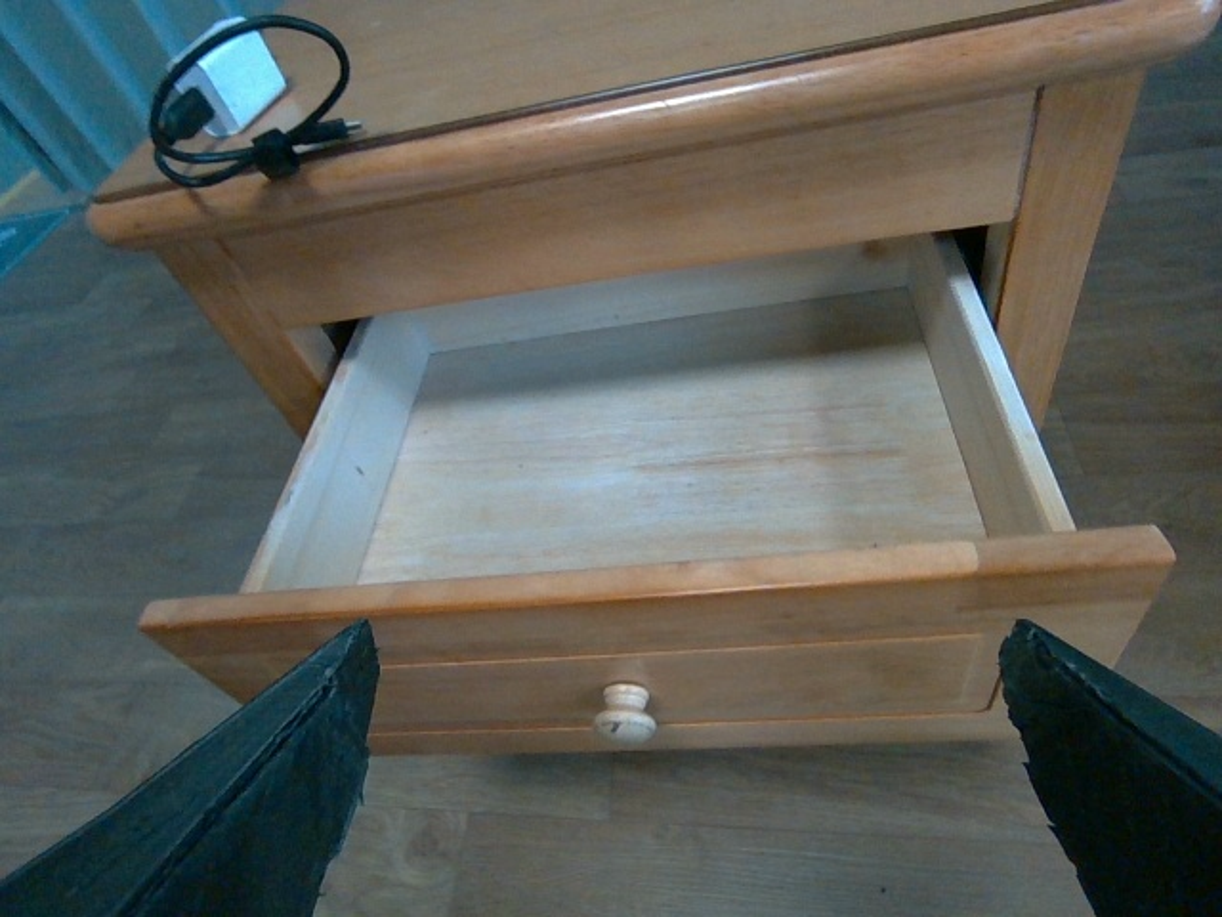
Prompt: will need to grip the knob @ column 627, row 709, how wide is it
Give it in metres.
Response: 0.020 m.

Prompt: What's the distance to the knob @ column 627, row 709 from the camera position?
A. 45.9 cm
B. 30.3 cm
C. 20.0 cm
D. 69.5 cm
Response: B.

